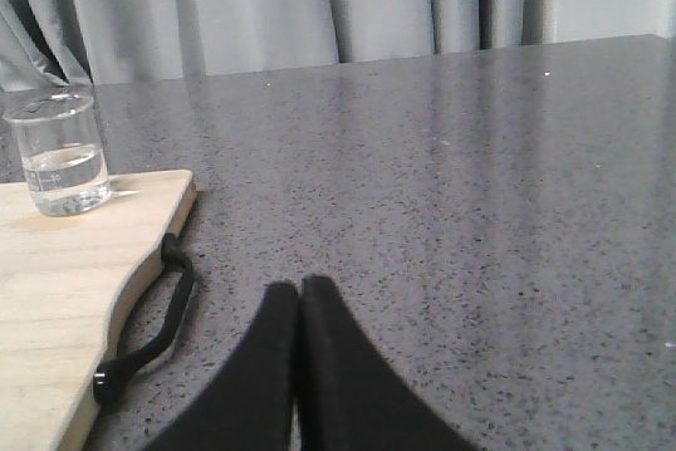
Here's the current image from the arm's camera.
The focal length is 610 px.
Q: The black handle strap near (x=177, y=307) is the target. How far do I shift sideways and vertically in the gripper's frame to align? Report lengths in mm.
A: Left by 55 mm / down by 86 mm
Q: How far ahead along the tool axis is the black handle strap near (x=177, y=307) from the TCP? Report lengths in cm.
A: 13.3 cm
